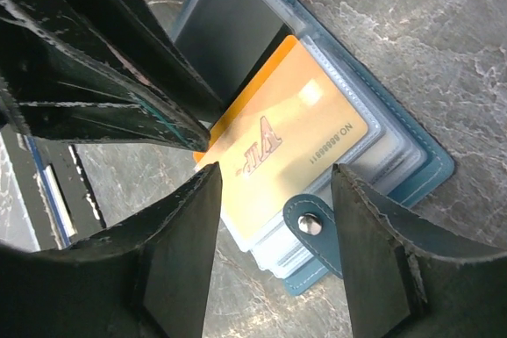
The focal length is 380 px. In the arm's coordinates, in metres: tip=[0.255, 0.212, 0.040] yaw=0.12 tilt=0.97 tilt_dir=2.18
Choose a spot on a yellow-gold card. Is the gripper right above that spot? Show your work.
Yellow-gold card: pixel (290, 125)
Where the gripper would land: (297, 165)
Error right in the picture ~ -0.003 m
Error up in the picture ~ 0.016 m
Picture right, in the arm's axes = (cos(yaw), sin(yaw)) = (cos(0.12), sin(0.12)) = (0.993, 0.120)
Picture up, in the arm's axes = (-sin(yaw), cos(yaw)) = (-0.120, 0.993)
Move = error right * picture right + error up * picture up = -0.003 * (0.993, 0.120) + 0.016 * (-0.120, 0.993) = (-0.005, 0.016) m
Target = tip + move = (0.255, 0.212) + (-0.005, 0.016) = (0.250, 0.228) m
Distance to move = sqrt((-0.005)**2 + 0.016**2) = 0.017 m
Lined up (within 0.02 m)? 0.017 < 0.02, so yes
